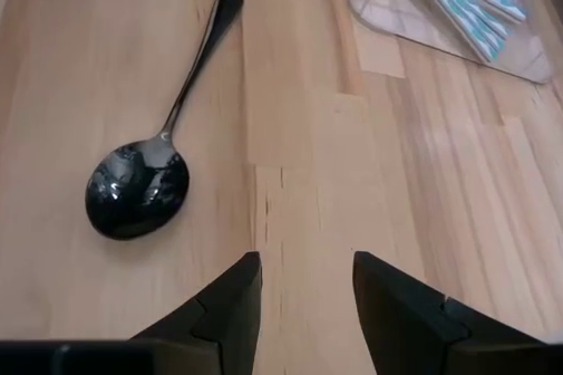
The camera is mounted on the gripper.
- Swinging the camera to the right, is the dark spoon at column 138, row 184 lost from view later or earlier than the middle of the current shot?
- Earlier
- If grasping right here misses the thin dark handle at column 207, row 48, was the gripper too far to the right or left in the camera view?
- Right
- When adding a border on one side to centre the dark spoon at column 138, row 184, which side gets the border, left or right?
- Left
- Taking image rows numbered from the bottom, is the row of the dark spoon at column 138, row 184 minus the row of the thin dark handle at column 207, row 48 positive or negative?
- Negative
